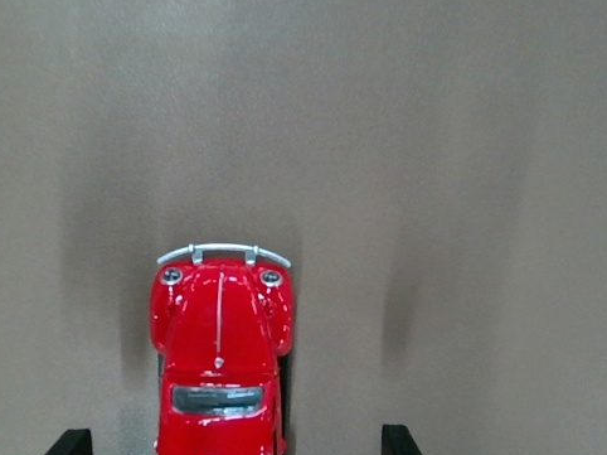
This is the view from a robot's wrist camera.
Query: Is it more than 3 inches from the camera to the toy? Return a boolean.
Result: true
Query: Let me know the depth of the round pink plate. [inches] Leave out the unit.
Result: no round pink plate visible
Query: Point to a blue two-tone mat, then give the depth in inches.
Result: not found
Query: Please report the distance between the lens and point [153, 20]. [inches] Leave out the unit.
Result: 6.2
